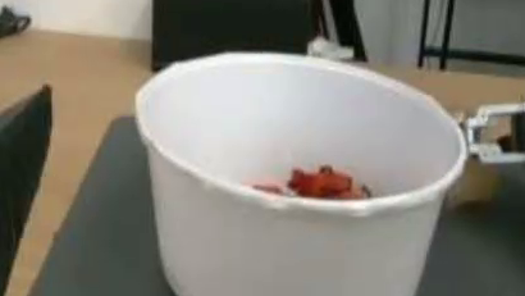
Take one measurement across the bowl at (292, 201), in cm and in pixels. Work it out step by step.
Real span ≈ 18.4 cm
Opposite edges: (143, 146), (428, 252)
Apparent span = sqrt((428 - 143)^2 + (252 - 146)^2) = 304 px
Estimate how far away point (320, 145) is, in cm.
53.7
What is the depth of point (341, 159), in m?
0.529
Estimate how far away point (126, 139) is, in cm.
62.7
